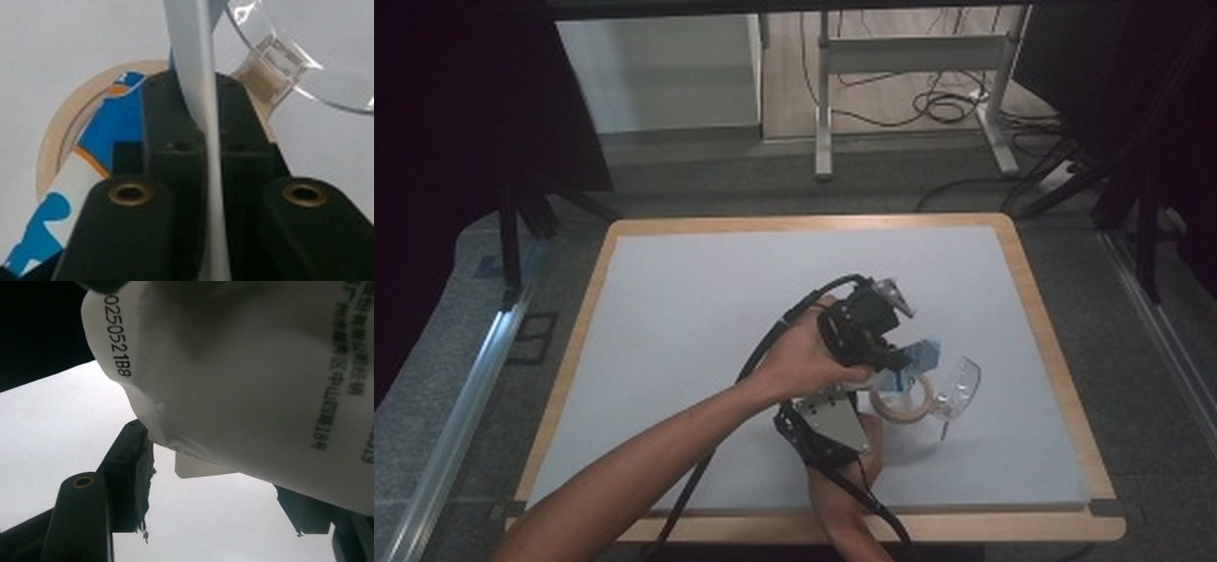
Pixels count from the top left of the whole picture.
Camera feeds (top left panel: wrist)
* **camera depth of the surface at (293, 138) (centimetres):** 28.1
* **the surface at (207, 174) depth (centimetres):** 8.8
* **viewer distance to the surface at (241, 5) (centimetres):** 15.9
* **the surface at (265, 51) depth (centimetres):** 16.7
